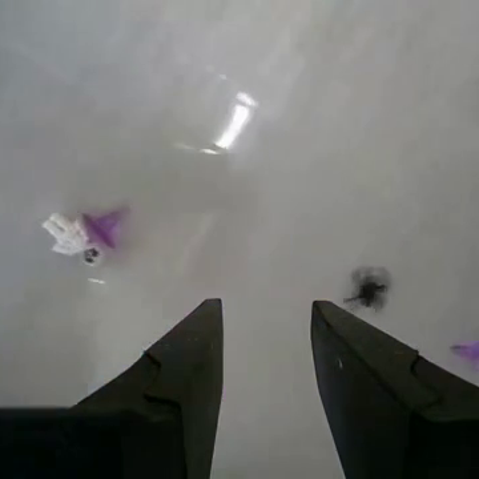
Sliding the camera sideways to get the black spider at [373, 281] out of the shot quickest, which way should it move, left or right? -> Left
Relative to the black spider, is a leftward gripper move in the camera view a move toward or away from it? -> Away from
